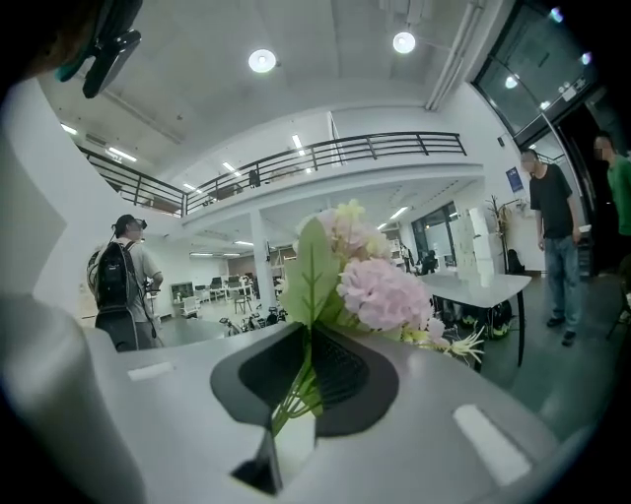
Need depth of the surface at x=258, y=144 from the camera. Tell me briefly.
The estimated depth of the surface at x=258, y=144 from the camera is 4.618 m.
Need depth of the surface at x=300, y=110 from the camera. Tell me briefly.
The estimated depth of the surface at x=300, y=110 from the camera is 2.965 m.
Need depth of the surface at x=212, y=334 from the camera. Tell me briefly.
The estimated depth of the surface at x=212, y=334 from the camera is 2.429 m.
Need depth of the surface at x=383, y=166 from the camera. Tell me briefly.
The estimated depth of the surface at x=383, y=166 from the camera is 2.403 m.
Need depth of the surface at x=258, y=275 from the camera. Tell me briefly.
The estimated depth of the surface at x=258, y=275 from the camera is 2.765 m.
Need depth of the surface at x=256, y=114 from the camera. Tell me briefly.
The estimated depth of the surface at x=256, y=114 from the camera is 3.064 m.
